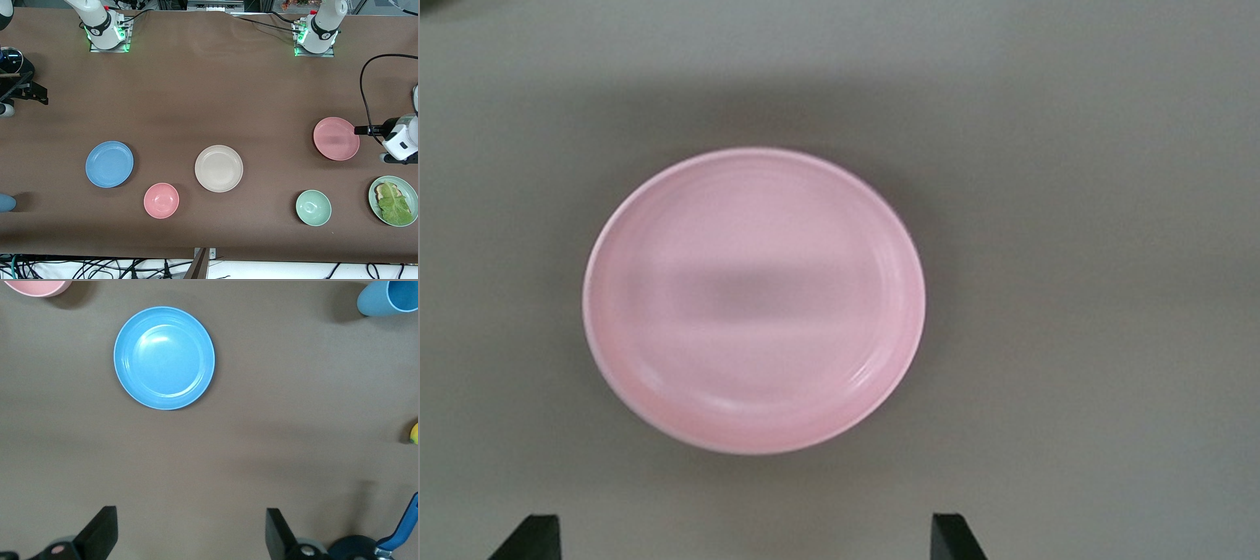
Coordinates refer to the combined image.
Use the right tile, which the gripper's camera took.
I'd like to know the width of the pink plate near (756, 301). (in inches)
Approximately 7.8 inches
